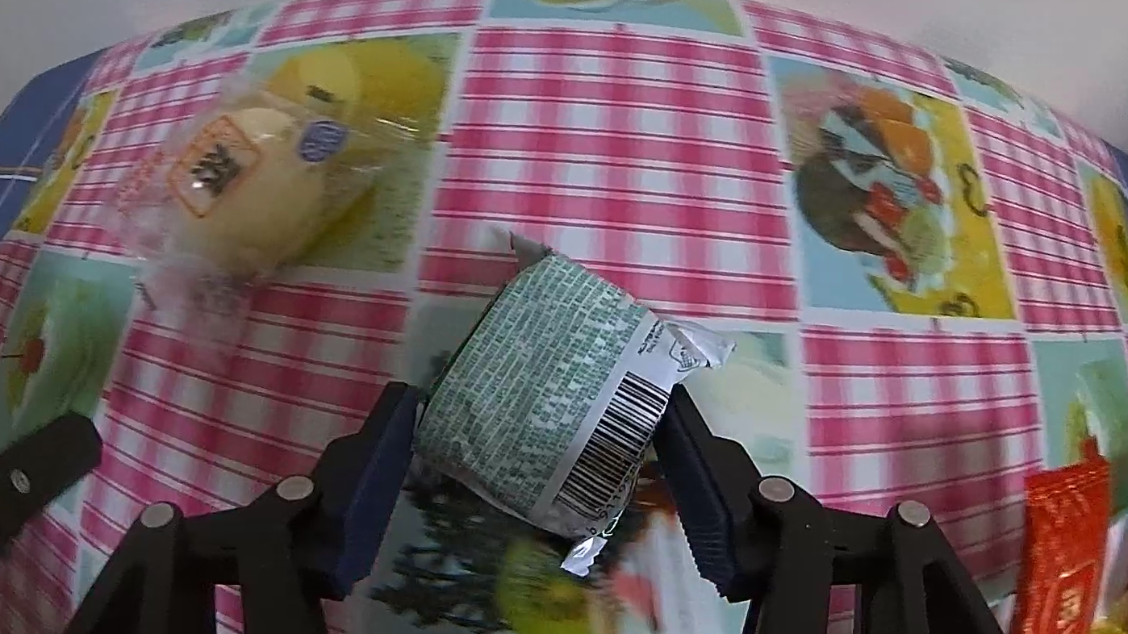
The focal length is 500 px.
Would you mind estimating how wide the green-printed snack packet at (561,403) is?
5.0 cm

